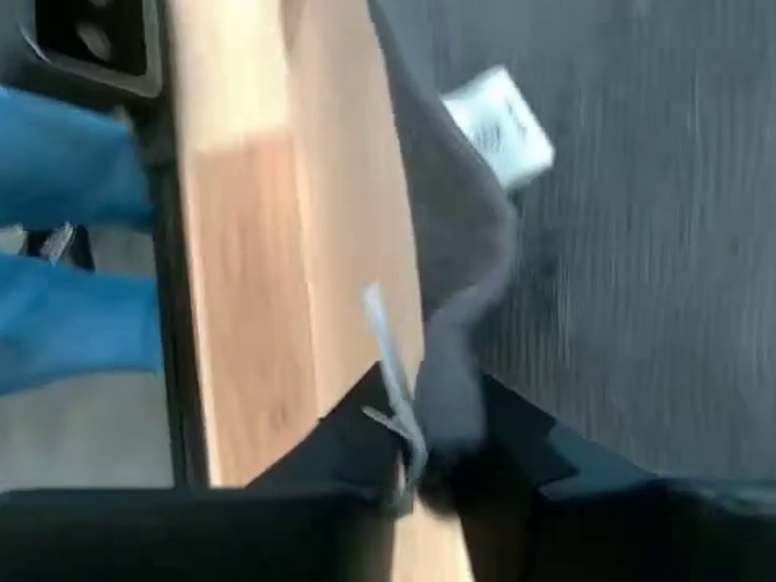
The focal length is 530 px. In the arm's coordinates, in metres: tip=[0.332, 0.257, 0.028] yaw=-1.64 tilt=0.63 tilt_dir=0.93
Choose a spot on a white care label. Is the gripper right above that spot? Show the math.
White care label: pixel (500, 129)
Spot straight below the gripper: (481, 358)
Gap right in the picture ≈ 0.005 m
Gap up in the picture ≈ 0.058 m
Picture right, in the arm's axes = (cos(yaw), sin(yaw)) = (cos(-1.64), sin(-1.64)) = (-0.069, -0.998)
Picture up, in the arm's axes = (-sin(yaw), cos(yaw)) = (0.998, -0.069)
Move = gap right × picture right + gap up × picture up = 0.005 × (-0.069, -0.998) + 0.058 × (0.998, -0.069) = (0.058, -0.009) m
Target = tip + move = (0.332, 0.257) + (0.058, -0.009) = (0.390, 0.248) m
Length of the move = √(0.058² + (-0.009)²) = 0.059 m
Lined up (within 0.02 m)? 0.059 ≥ 0.02, so no
